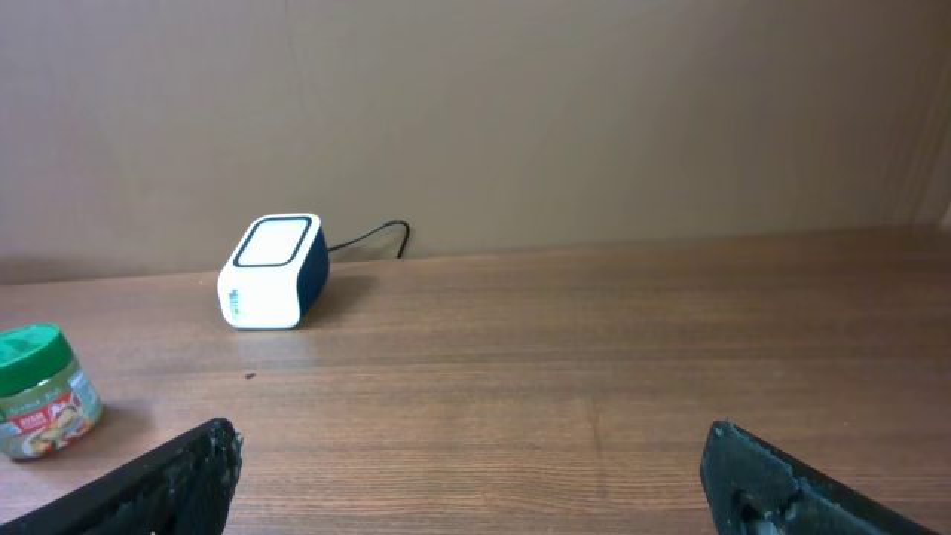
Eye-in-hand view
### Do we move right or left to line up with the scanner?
left

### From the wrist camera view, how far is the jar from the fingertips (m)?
approx. 0.410 m

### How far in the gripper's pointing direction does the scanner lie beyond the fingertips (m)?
approx. 0.369 m

